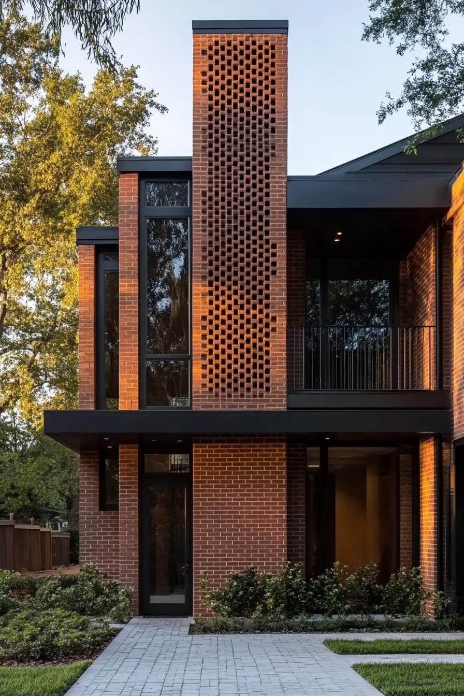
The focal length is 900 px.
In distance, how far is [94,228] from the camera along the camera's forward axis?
52.4ft

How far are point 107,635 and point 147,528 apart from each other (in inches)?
115

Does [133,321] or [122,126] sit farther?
[122,126]

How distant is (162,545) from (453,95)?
8628mm

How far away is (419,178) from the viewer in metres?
15.0

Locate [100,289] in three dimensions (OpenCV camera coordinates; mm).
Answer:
(-2338, -1047, 15984)

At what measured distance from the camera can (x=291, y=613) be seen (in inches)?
541

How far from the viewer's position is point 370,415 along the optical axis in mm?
13977

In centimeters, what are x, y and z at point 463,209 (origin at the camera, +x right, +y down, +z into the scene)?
(342, -205, 1327)

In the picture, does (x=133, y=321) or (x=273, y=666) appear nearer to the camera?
(x=273, y=666)

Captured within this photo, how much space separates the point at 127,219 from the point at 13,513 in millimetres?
18844

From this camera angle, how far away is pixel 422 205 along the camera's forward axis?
13930 mm

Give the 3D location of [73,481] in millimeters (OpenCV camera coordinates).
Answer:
(-5595, 4719, 31641)

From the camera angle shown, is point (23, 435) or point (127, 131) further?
point (23, 435)

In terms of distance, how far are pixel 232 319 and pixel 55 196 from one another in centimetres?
1291

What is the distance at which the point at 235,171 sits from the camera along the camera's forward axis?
14.6 m

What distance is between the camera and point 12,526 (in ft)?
74.4

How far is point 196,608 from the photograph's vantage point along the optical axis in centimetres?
1400

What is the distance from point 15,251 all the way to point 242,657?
17.4 meters

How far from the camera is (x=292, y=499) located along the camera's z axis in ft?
49.4

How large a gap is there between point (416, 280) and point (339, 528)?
174 inches

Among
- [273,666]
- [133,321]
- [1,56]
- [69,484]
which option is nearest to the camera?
[273,666]

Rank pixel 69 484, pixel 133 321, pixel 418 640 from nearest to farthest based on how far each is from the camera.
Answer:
pixel 418 640, pixel 133 321, pixel 69 484
